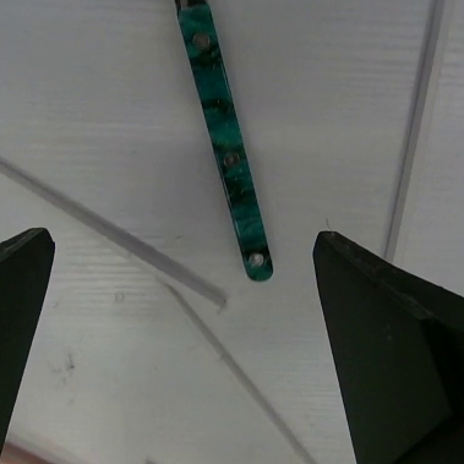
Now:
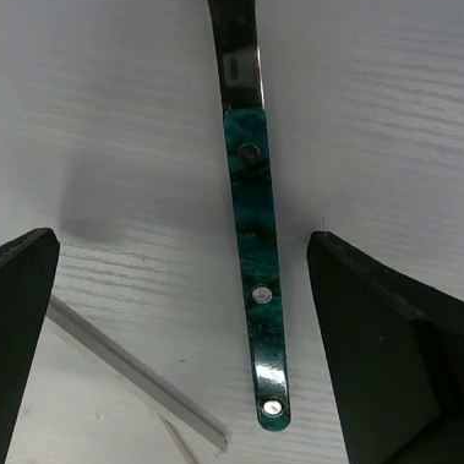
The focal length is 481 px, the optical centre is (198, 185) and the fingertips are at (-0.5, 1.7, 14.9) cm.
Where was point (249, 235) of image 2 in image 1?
[213, 110]
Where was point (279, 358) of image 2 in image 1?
[254, 214]
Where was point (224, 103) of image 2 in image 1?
[177, 2]
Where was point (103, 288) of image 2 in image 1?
[104, 183]
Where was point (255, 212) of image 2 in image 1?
[214, 90]
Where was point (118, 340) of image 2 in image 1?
[123, 226]
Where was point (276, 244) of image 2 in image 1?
[236, 118]
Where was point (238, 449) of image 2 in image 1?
[235, 310]
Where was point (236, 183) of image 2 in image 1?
[196, 67]
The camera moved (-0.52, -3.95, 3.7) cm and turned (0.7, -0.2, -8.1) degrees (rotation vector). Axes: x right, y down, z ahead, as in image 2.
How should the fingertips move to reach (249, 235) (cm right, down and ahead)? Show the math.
Same point in image 1: (213, 110)
Lens distortion: small
Without the rotation = (213, 110) rotated by (-0.7, 0.2, 8.1) degrees = (225, 119)
Disparity in y = 119 - 235 = -116 px
Pixels from centre = 119 - 185 = -66 px
Depth = (focal length * move down - pixels from centre * move ahead) / disparity = (481 * (-3.95) - (-66) * 3.7) / (-116) = (-1899.95 - (-244.2)) / (-116) = -1655.75 / (-116) = 14.3 cm
Right of the camera = (x - centre x) * depth / focal length = (249 - 198) * 14.3 / 481 = 1.5 cm
Down from the camera = (y - centre y) * depth / focal length = (235 - 185) * 14.3 / 481 = 1.5 cm
Offset = (right, down, depth) - fingertips = (1.5, 1.5, 14.3) - (-0.5, 1.7, 14.9) = (2.0, -0.2, -0.6) cm
Would the fingertips close on that exact spot? maybe
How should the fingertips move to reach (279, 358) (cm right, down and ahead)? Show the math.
Same point in image 1: (254, 214)
Lens distortion: small
Without the rotation = (254, 214) rotated by (-0.7, 0.2, 8.1) degrees = (251, 228)
Disparity in y = 228 - 358 = -130 px
Pixels from centre = 228 - 185 = 43 px
Depth = (focal length * move down - pixels from centre * move ahead) / disparity = (481 * (-3.95) - 43 * 3.7) / (-130) = (-1899.95 - 159.1) / (-130) = -2059.05 / (-130) = 15.8 cm
Right of the camera = (x - centre x) * depth / focal length = (279 - 198) * 15.8 / 481 = 2.7 cm
Down from the camera = (y - centre y) * depth / focal length = (358 - 185) * 15.8 / 481 = 5.7 cm
Offset = (right, down, depth) - fingertips = (2.7, 5.7, 15.8) - (-0.5, 1.7, 14.9) = (3.2, 4.0, 0.9) cm
Would the fingertips close on that exact spot? no
